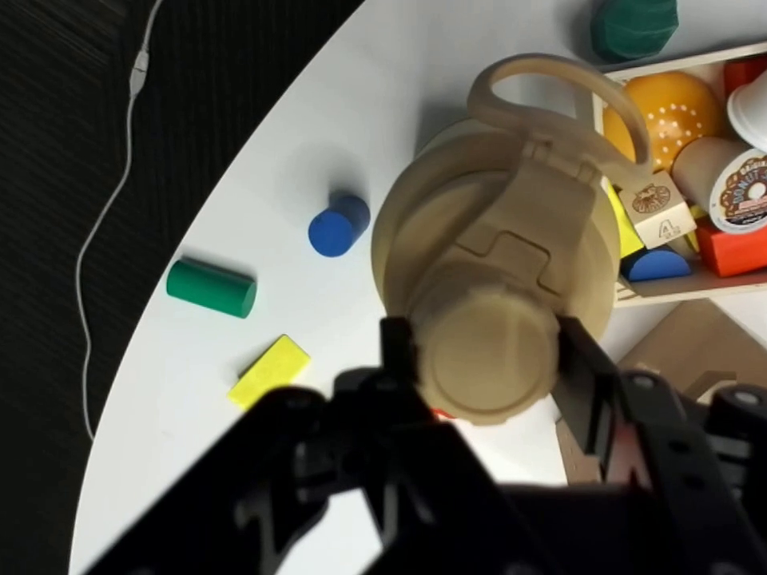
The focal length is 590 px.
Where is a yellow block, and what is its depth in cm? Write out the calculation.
Pixel: (268, 370)
Edge pixels: (239, 406), (299, 347)
Apparent size = sqrt((299 - 239)**2 + (406 - 347)**2) = 84 px
Real size ~ 6.7 cm
Distance = focal length * real size / apparent size = 590 * 6.7 / 84 = 47.1 cm
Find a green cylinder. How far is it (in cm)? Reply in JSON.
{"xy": [210, 288], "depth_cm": 42.8}
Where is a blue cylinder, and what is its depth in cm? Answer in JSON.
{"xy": [336, 225], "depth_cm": 35.8}
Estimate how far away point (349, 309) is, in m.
0.44
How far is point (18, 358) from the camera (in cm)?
146.0
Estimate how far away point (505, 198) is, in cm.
17.1
